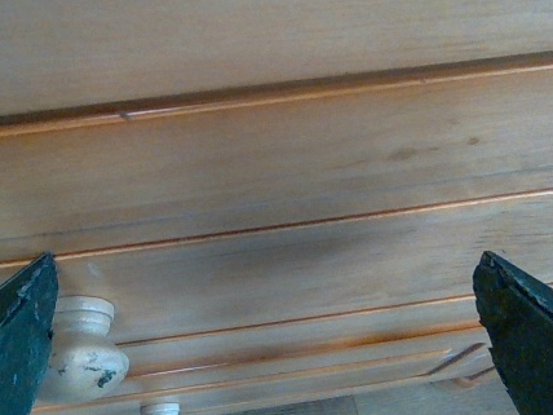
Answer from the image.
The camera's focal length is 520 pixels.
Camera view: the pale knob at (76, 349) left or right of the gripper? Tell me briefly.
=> With respect to the fingers, the pale knob at (76, 349) is located on the left.
